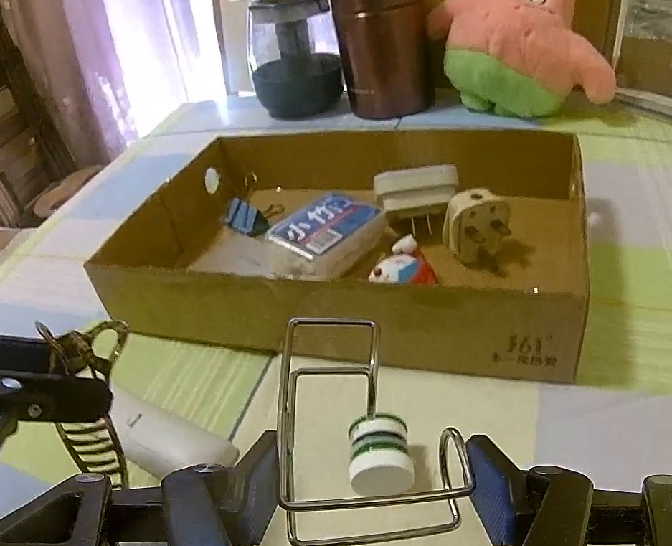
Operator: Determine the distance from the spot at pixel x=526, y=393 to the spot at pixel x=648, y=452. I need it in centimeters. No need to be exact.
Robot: Roughly 8 cm
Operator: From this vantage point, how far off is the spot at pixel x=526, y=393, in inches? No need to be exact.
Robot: Roughly 11 in
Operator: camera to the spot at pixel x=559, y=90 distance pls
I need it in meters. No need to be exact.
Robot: Roughly 0.55 m
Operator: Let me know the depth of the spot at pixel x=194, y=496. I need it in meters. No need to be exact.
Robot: Roughly 0.08 m
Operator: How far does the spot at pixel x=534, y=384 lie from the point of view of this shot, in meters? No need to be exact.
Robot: Roughly 0.29 m
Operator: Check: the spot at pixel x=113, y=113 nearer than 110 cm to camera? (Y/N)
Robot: N
